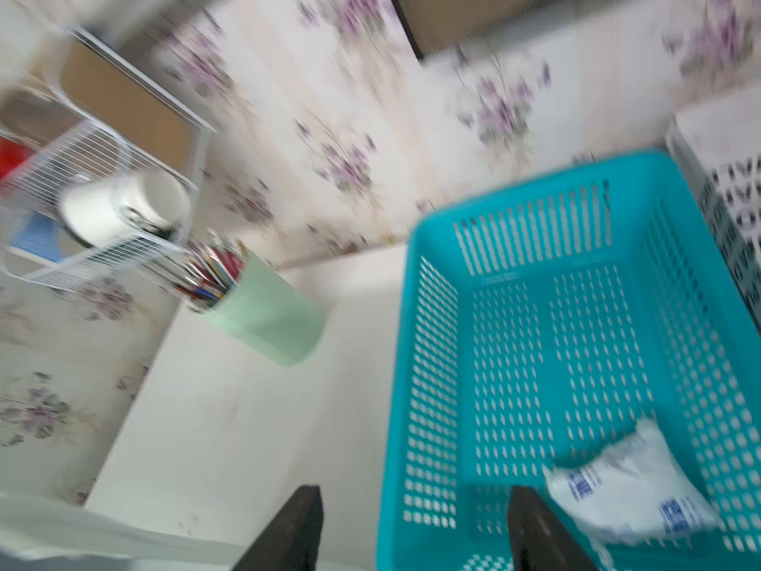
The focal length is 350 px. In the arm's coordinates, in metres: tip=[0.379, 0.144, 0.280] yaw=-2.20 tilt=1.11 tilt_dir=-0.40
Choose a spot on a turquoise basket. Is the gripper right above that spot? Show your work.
Turquoise basket: at (578, 323)
Going straight down, the gripper lands at: (543, 544)
Error right in the image ≈ 0.075 m
Error up in the image ≈ 0.189 m
Image right, in the arm's axes = (cos(yaw), sin(yaw)) = (cos(-2.20), sin(-2.20)) = (-0.589, -0.808)
Image up, in the arm's axes = (-sin(yaw), cos(yaw)) = (0.808, -0.589)
Move = error right × image right + error up × image up = 0.075 × (-0.589, -0.808) + 0.189 × (0.808, -0.589) = (0.109, -0.172) m
Target = tip + move = (0.379, 0.144) + (0.109, -0.172) = (0.488, -0.028) m
Distance to move = √(0.109² + (-0.172)²) = 0.204 m
Lined up (within 0.02 m)? 0.204 ≥ 0.02, so no
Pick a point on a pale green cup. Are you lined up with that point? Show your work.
Pale green cup: at (262, 312)
Going straight down, the gripper lands at: (543, 544)
Error right in the image ≈ -0.295 m
Error up in the image ≈ 0.240 m
Image right, in the arm's axes = (cos(yaw), sin(yaw)) = (cos(-2.20), sin(-2.20)) = (-0.589, -0.808)
Image up, in the arm's axes = (-sin(yaw), cos(yaw)) = (0.808, -0.589)
Move = error right × image right + error up × image up = -0.295 × (-0.589, -0.808) + 0.240 × (0.808, -0.589) = (0.368, 0.097) m
Target = tip + move = (0.379, 0.144) + (0.368, 0.097) = (0.747, 0.241) m
Distance to move = √(0.368² + 0.097²) = 0.381 m
Lined up (within 0.02 m)? 0.381 ≥ 0.02, so no
